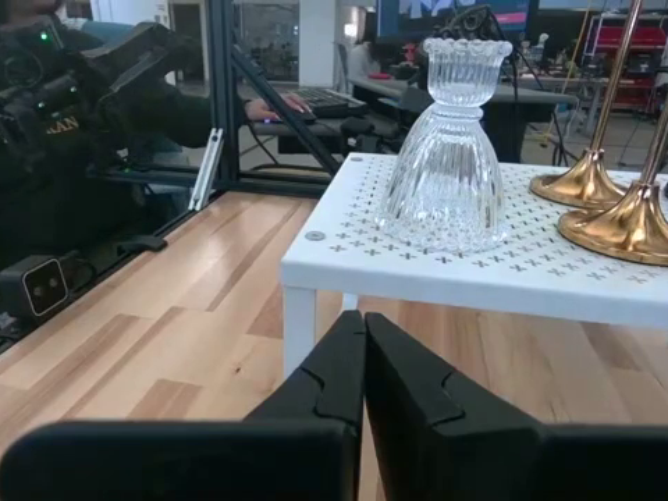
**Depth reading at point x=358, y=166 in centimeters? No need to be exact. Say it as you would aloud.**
Thirty-five centimetres

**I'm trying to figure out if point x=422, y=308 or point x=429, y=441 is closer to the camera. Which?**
Point x=429, y=441

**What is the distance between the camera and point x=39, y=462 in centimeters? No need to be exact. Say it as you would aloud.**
Three centimetres

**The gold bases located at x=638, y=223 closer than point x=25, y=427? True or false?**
True

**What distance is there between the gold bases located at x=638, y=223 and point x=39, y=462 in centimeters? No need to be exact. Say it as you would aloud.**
Twenty-five centimetres

